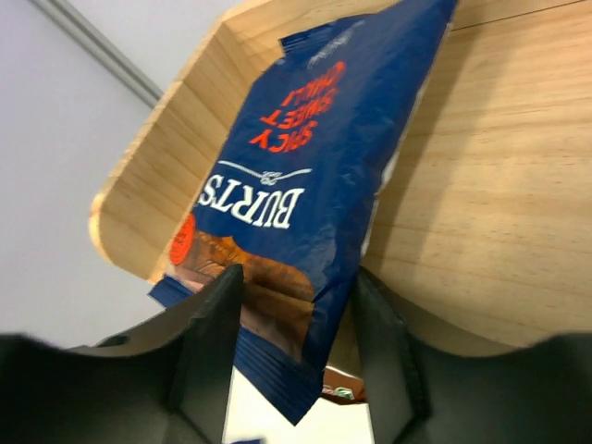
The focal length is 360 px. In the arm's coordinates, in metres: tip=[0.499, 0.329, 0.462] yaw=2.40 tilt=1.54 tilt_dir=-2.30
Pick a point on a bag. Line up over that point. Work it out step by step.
Bag: pixel (284, 208)
Where the gripper would land: (295, 273)
Error right in the image ≈ 0.005 m (measured parallel to the ground, though from here the point appears left of the landing spot)
Error up in the image ≈ 0.020 m
Image right, in the arm's axes = (cos(yaw), sin(yaw)) = (cos(2.40), sin(2.40)) = (-0.737, 0.675)
Image up, in the arm's axes = (-sin(yaw), cos(yaw)) = (-0.675, -0.737)
Move = error right × image right + error up × image up = 0.005 × (-0.737, 0.675) + 0.020 × (-0.675, -0.737) = (-0.017, -0.011) m
New position = tip + move = (0.499, 0.329) + (-0.017, -0.011) = (0.482, 0.318) m
Distance to move = √((-0.017)² + (-0.011)²) = 0.02025 m
Lined up to begin with (within 0.02 m)? 0.02025 ≥ 0.02, so no
